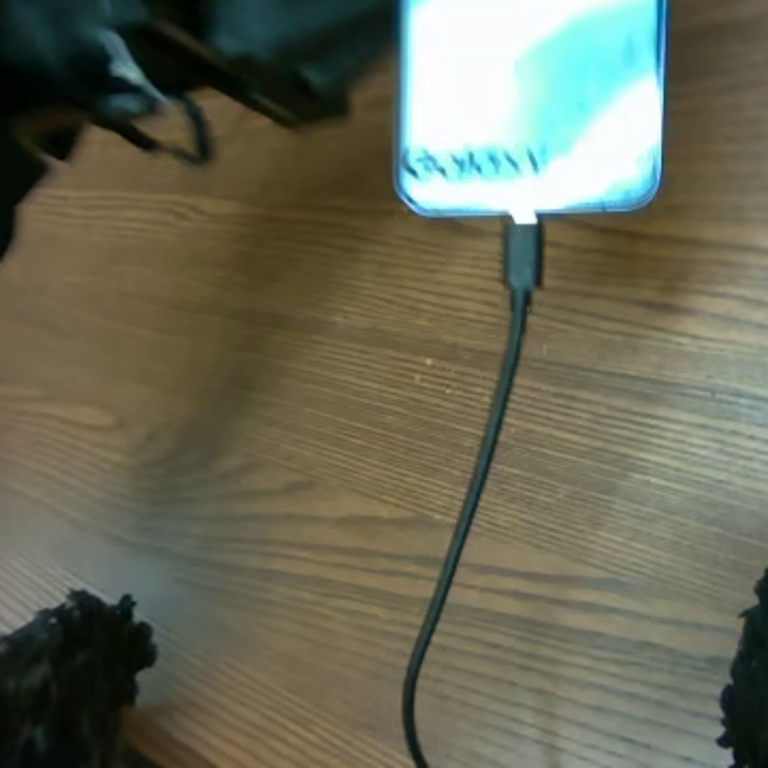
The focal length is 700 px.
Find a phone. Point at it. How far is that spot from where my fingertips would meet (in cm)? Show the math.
Where the fingertips would meet: at (438, 635), depth ≈ 9.5 cm
Phone: at (534, 73), depth ≈ 19.0 cm
Ahead = object depth − fingertip depth = 19.0 − 9.5 = 9.5 cm
Right of the fingertips ≈ 2.6 cm
Down from the fingertips ≈ -11.9 cm
Straight-line distance = √(ahead² + right² + down²) = √(9.5² + 2.6² + (-11.9)²) = 15.4 cm
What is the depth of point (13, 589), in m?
0.54
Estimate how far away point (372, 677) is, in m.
0.37
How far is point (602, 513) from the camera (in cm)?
31.5
